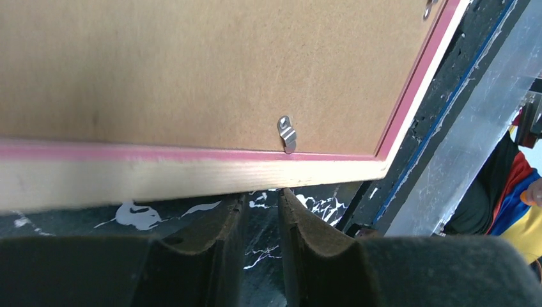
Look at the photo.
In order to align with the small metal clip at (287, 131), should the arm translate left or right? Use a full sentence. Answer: In this image, the small metal clip at (287, 131) sits on the gripper's right.
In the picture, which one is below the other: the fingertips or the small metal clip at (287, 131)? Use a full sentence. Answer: In the picture, the fingertips are below the small metal clip at (287, 131).
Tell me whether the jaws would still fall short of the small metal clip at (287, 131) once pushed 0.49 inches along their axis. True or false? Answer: true
